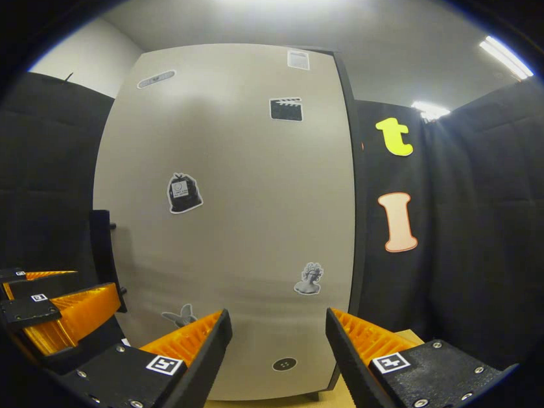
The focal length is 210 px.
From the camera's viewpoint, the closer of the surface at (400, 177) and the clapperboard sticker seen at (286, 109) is the clapperboard sticker seen at (286, 109).
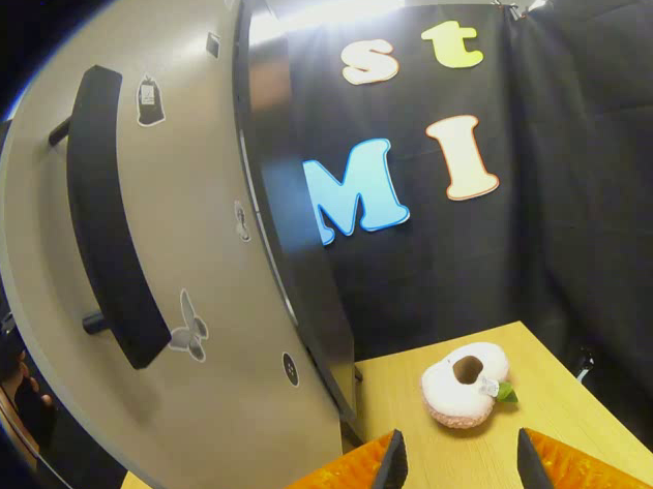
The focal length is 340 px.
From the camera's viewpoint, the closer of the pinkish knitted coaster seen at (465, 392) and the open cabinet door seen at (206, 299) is the open cabinet door.
